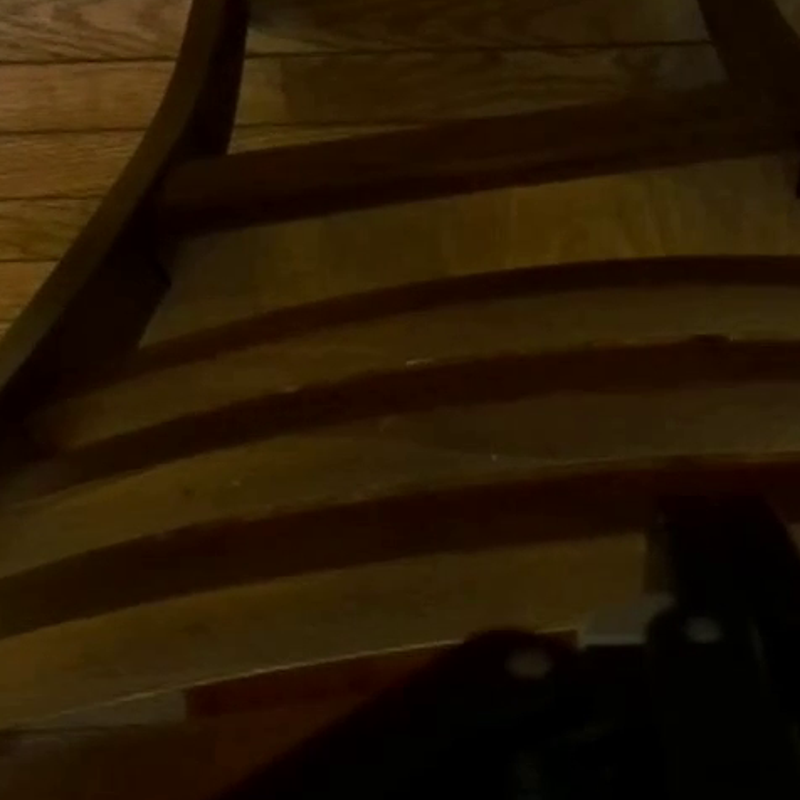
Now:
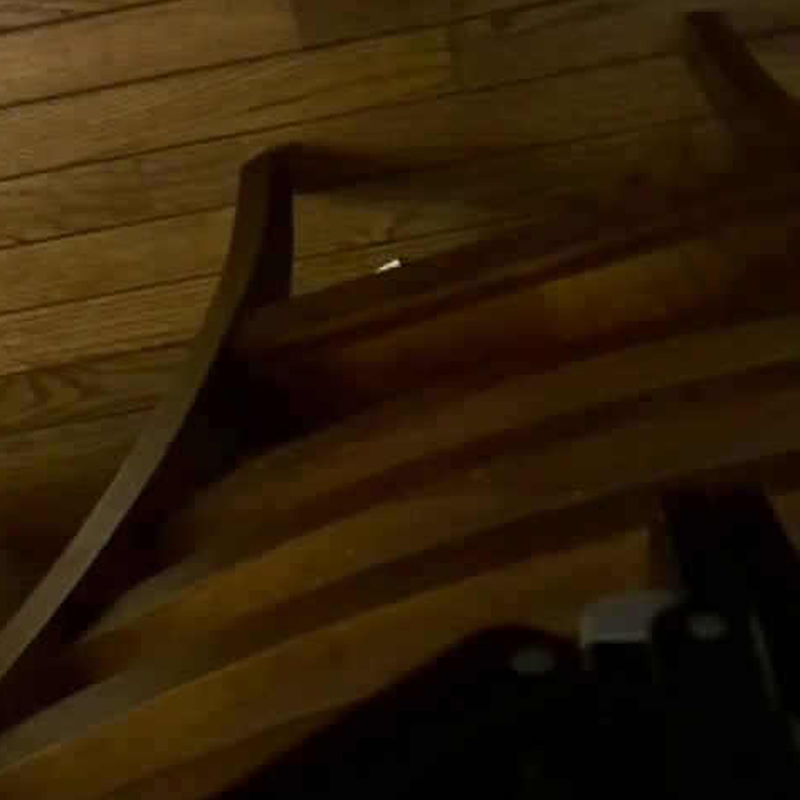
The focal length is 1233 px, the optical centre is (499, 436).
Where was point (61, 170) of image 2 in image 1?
[33, 200]
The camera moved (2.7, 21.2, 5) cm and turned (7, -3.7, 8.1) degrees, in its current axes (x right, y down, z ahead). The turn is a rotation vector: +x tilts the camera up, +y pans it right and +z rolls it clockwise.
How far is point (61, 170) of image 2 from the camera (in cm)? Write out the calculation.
In image 1: (33, 200)
Lens distortion: small
Without the rotation = (33, 200) rotated by (-7, 3.7, -8.1) degrees = (110, 416)
Disparity in y = 416 − 170 = 246 px
Pixels from centre = 416 − 436 = -20 px
Depth = (focal length × move down − pixels from centre × move ahead) / disparity = (1233 × 21.2 − (-20) × 5) / 246 = (26139.6 − (-100)) / 246 = 26239.6 / 246 = 106.7 cm
